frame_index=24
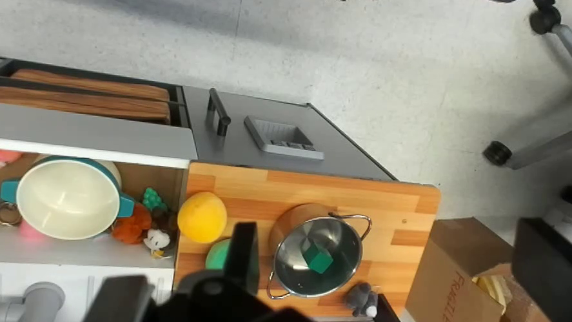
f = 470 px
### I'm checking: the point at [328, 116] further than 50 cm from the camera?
yep

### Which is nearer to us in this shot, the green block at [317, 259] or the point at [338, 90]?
green block at [317, 259]

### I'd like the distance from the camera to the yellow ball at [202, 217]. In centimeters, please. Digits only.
59.8

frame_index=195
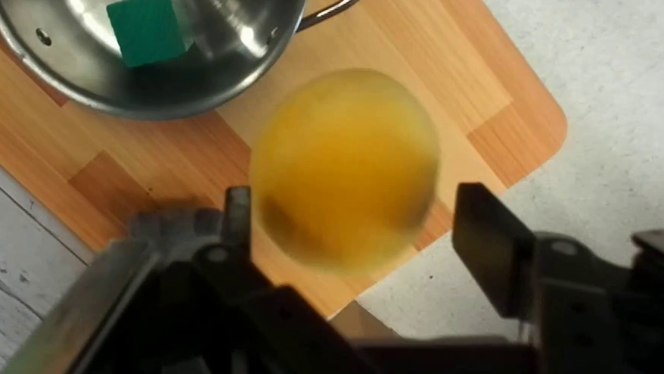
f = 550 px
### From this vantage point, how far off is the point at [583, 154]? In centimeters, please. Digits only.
96.1

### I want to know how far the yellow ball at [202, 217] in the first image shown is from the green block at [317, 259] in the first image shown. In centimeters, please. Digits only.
20.2

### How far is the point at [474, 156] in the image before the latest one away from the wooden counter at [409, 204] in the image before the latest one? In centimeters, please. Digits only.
78.0

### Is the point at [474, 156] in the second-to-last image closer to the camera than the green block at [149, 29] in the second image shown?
nope

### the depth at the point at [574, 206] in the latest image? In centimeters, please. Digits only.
99.7

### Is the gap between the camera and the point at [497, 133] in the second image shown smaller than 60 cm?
yep

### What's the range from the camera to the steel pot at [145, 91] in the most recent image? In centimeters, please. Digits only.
24.5

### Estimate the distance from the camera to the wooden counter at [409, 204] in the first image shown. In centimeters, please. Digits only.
73.9

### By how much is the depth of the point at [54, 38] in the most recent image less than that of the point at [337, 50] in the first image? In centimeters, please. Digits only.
97.5

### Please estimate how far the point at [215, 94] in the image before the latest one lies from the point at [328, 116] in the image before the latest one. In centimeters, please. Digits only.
43.2

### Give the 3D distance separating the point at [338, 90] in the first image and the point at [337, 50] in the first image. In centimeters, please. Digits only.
10.2

